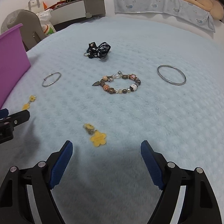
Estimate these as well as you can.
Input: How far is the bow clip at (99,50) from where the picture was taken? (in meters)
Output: 0.221
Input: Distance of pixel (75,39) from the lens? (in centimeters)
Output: 38.8
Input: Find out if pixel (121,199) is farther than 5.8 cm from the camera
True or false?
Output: True
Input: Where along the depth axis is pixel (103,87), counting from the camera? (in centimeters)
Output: 18.3
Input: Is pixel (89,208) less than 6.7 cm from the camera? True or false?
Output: False
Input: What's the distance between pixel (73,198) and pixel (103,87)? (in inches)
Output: 6.8
